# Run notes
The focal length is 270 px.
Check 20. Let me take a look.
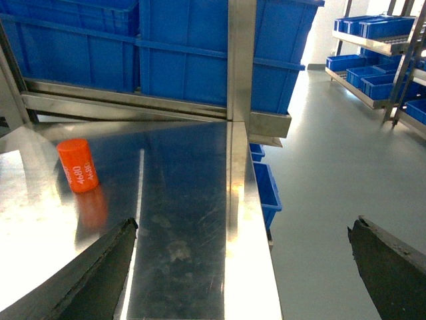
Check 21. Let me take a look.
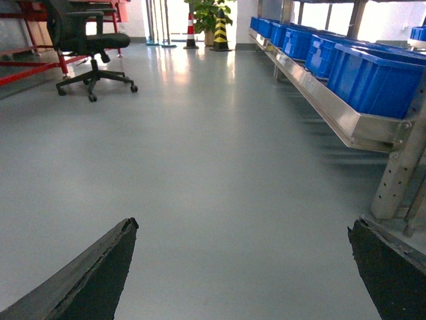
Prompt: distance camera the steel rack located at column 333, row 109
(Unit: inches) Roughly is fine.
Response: 37 in

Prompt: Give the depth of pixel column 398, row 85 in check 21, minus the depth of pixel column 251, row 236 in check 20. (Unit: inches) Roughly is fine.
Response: 15 in

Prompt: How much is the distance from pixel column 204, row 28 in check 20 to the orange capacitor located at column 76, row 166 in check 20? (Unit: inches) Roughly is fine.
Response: 19 in

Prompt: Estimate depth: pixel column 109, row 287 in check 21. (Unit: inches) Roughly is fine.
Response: 3 in

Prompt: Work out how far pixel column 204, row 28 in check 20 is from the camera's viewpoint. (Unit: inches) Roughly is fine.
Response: 28 in

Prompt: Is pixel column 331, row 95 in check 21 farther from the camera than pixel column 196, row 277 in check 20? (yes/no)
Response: yes

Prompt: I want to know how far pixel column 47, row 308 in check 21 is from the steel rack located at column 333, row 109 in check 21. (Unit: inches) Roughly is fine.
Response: 40 in

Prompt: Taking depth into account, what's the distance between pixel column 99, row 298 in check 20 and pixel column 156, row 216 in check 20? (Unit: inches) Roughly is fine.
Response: 14 in

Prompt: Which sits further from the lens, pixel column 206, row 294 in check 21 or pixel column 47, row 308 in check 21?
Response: pixel column 206, row 294 in check 21

